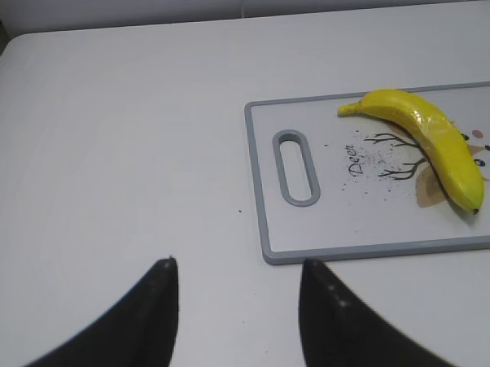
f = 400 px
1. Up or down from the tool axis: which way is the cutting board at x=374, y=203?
down
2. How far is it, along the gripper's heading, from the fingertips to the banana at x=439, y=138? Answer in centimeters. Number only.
30.7
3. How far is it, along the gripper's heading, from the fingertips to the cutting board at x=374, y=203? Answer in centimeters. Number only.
27.1
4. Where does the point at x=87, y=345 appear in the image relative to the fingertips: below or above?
below
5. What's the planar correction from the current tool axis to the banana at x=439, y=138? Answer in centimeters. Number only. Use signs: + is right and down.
(21.2, 3.0)
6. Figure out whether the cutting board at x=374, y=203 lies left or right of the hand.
right
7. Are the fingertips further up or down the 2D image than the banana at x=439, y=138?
down
